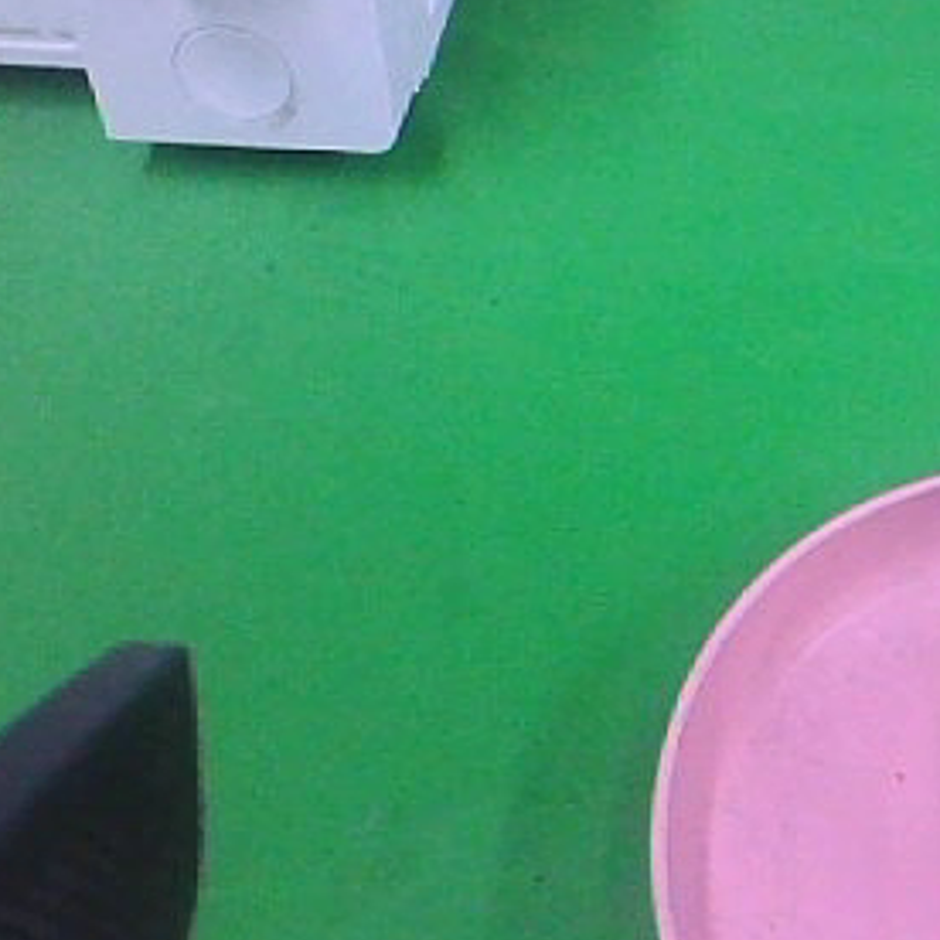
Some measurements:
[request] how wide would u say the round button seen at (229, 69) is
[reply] It measures about 34 millimetres.
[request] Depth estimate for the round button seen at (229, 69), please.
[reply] The depth is 507 millimetres.
